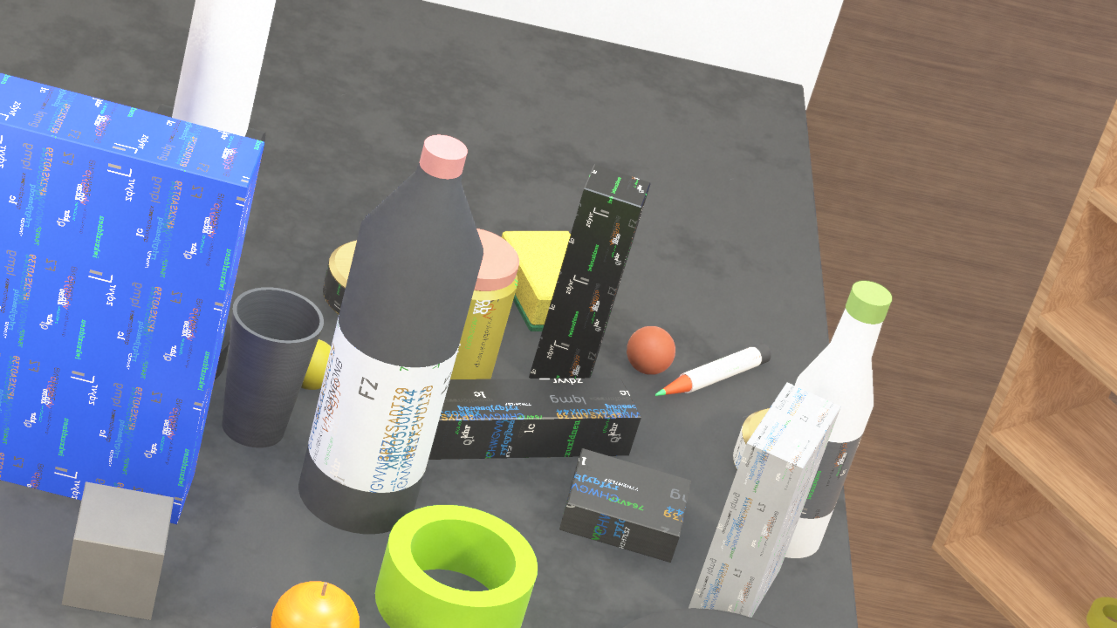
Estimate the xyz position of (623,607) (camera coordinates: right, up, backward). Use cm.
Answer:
(4.7, -21.4, -202.7)

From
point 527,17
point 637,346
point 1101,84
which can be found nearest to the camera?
point 637,346

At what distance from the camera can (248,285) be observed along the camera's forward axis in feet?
7.348

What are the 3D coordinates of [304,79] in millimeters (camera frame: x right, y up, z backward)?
(-230, 213, -2518)

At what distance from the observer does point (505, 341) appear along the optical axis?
2262 mm

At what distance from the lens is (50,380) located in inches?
75.68

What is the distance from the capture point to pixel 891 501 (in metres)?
3.431

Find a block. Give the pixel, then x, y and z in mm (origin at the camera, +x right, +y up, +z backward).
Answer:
(118,550), at (-295, -159, -1860)

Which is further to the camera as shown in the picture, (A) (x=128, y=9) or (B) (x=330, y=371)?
(A) (x=128, y=9)

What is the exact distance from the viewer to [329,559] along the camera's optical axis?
1.992 metres

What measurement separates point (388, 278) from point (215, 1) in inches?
9.32

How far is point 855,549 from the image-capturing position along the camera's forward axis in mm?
3335

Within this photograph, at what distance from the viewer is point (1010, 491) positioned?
11.076ft

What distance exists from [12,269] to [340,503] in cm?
30.2

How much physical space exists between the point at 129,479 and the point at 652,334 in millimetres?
486

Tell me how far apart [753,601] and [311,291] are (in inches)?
18.71

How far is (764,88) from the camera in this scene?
106.70 inches

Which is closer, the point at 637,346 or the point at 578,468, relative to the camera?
the point at 578,468
